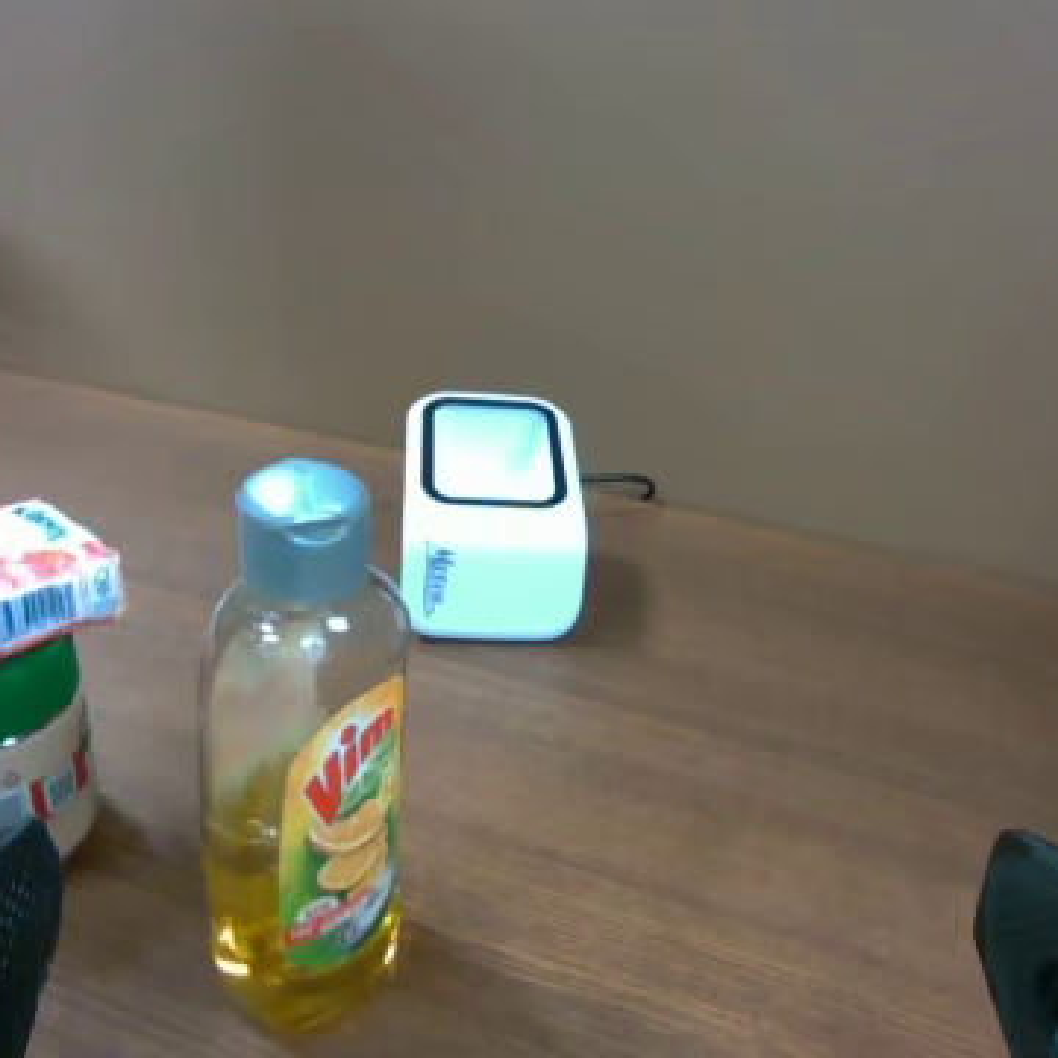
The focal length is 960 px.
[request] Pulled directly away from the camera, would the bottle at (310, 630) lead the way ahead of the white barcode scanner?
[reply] no
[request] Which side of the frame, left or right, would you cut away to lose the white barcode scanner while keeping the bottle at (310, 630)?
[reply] right
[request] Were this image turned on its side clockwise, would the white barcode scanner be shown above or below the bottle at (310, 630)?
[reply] below
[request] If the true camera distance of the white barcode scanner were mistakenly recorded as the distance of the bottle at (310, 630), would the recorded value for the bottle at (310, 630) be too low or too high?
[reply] too high
